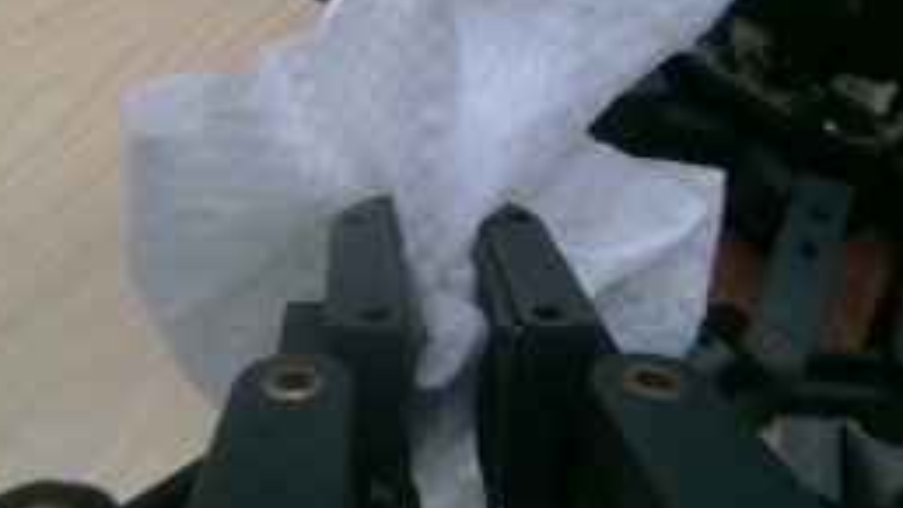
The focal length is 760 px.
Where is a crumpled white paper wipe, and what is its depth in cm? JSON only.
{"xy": [491, 57], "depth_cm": 10.3}
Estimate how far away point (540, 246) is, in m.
0.088
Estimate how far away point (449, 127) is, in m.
0.097
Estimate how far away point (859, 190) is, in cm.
15.1
